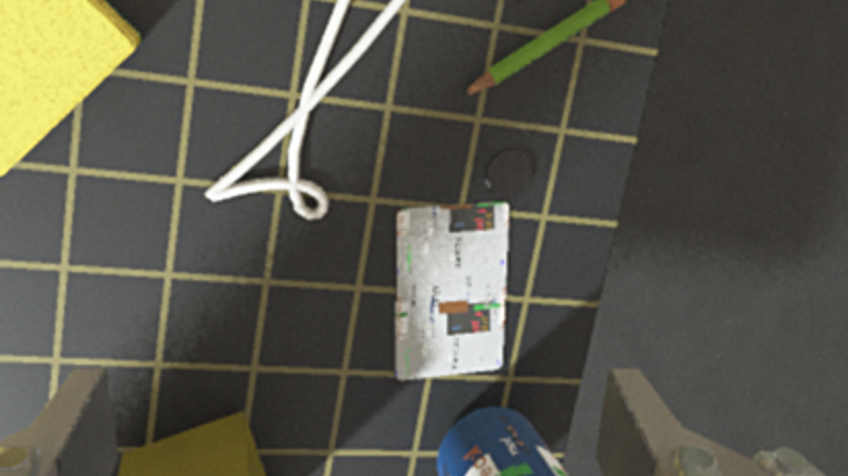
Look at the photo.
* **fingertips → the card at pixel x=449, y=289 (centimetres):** 20
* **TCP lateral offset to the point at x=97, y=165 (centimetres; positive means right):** -11
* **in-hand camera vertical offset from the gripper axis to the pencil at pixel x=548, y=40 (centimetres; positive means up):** 3
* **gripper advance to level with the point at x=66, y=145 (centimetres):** 16
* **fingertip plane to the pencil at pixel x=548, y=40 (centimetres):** 20
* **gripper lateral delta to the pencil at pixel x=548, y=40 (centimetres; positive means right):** 8
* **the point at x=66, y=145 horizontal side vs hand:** left
